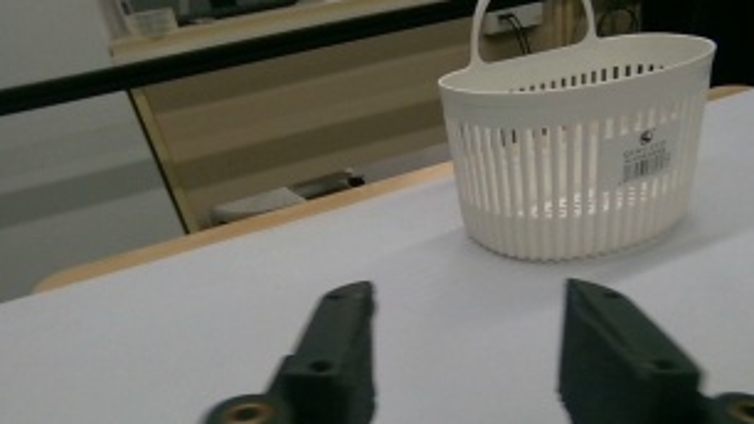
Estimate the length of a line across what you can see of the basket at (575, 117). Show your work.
Real size ≈ 14.5 cm
Edges: (447, 118), (695, 163)
Apparent size = √((695 - 447)² + (163 - 118)²) = 252 px
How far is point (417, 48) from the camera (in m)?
1.411
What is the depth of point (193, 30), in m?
1.217
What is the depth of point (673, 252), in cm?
30.9
